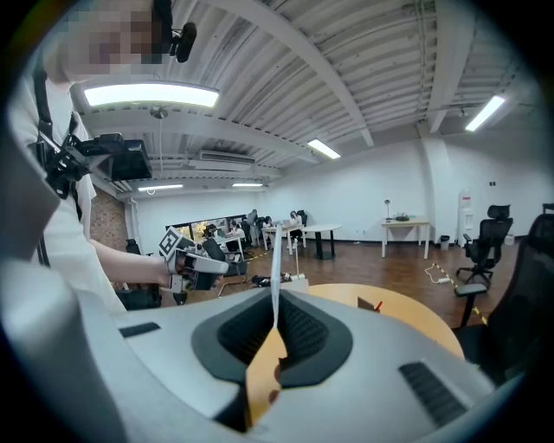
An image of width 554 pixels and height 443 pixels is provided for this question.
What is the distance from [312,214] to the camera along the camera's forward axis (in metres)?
4.579

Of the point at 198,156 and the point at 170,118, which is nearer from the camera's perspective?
the point at 170,118

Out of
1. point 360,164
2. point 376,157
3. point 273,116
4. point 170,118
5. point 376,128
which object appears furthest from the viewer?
point 360,164

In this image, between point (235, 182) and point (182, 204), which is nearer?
point (182, 204)

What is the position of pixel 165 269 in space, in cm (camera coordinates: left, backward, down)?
(26.6, -24.9, 11.9)

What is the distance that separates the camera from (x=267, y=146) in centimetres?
262.0

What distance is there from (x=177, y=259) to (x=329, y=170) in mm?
4418

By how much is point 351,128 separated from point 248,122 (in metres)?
2.378

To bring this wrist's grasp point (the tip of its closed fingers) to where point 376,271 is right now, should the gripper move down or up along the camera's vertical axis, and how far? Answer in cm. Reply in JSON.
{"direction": "down", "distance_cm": 87.0}

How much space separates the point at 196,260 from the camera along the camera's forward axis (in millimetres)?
260

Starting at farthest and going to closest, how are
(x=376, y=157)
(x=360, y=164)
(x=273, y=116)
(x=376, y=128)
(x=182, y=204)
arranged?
1. (x=182, y=204)
2. (x=360, y=164)
3. (x=376, y=157)
4. (x=376, y=128)
5. (x=273, y=116)

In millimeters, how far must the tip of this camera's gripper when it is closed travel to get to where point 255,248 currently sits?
5060

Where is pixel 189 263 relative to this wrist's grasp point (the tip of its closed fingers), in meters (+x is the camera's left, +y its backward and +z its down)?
(0.193, -0.155, 0.047)

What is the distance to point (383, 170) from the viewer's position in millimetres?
2714

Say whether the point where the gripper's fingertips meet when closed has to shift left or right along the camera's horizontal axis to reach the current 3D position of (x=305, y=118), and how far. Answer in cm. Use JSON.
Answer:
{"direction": "right", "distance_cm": 59.4}

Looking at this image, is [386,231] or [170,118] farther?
[386,231]

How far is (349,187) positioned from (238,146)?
128.92 inches

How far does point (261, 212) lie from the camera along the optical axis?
243.65 inches

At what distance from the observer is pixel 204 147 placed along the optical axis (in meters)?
2.610

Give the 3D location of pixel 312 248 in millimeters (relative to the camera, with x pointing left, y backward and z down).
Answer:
(-1133, -3924, 892)

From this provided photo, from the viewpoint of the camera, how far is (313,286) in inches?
32.98

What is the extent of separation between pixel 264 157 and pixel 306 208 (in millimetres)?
2299

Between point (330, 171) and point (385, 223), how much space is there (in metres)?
2.329

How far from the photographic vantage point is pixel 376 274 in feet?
5.988

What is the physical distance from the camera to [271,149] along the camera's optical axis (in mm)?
2779

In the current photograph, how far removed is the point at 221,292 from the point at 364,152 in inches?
188.68

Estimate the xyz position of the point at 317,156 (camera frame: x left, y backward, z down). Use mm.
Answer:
(-1380, -3963, -2130)
